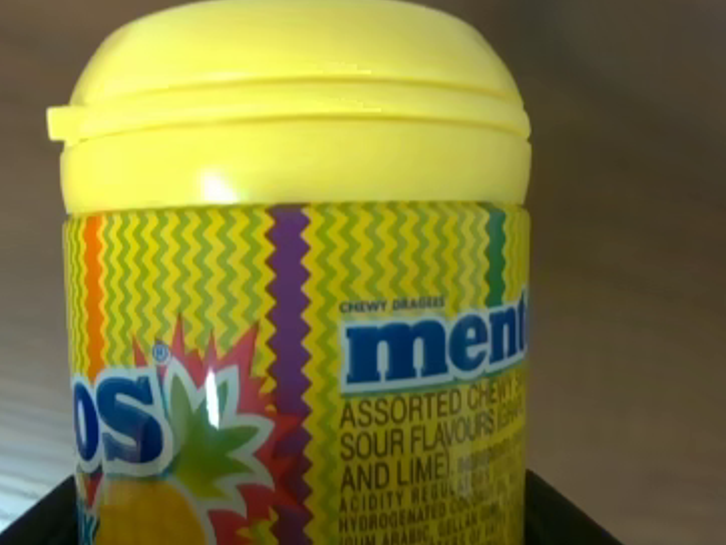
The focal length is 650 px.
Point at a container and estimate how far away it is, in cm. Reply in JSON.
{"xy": [289, 129], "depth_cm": 6.3}
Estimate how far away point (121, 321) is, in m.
0.067
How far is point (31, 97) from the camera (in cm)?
20.9
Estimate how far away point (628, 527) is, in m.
0.195
